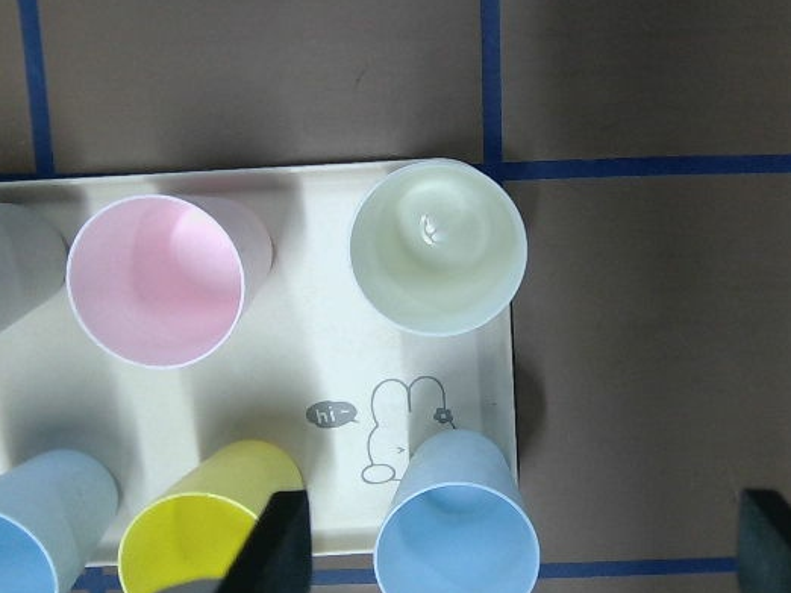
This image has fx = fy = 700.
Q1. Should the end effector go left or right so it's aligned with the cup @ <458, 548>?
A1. Left.

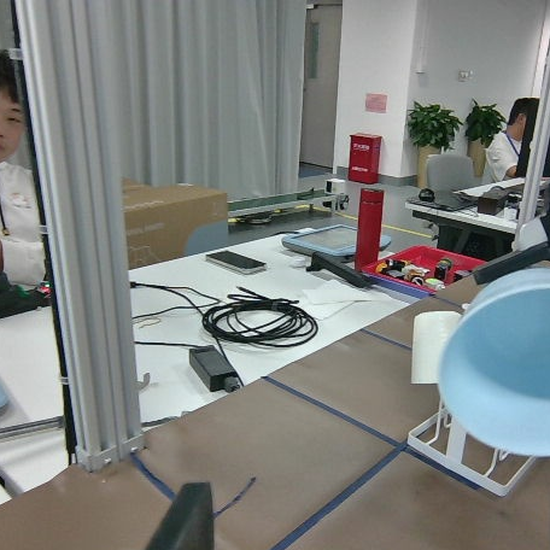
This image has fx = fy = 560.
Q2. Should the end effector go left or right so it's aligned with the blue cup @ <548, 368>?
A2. Right.

